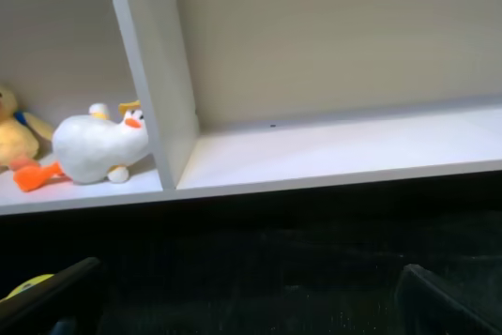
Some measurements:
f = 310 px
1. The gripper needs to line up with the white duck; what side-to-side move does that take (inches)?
The side offset from the fingertips to the white duck works out to 6.7 inches left.
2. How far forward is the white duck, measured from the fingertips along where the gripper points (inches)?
The gripper's remaining advance to be level with the white duck is 8.7 inches.
